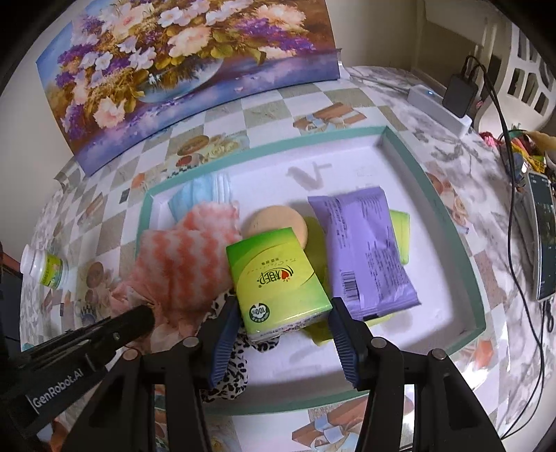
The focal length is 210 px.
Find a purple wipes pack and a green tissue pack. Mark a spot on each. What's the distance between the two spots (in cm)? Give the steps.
Purple wipes pack: at (365, 250), depth ≈ 13.5 cm
Green tissue pack: at (275, 275), depth ≈ 11.7 cm
Difference in the image plane ≈ 6.1 cm
Depth difference = 13.5 - 11.7 = 1.8 cm
Total distance = √(difference in the image plane² + depth difference²) = √(6.1² + 1.8²) = 6.4 cm
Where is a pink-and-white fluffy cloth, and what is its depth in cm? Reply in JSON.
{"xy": [184, 264], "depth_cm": 13.7}
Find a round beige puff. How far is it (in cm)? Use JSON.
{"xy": [278, 219], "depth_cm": 17.2}
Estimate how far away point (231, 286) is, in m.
0.15
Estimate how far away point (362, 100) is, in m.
0.26
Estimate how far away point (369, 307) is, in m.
0.12
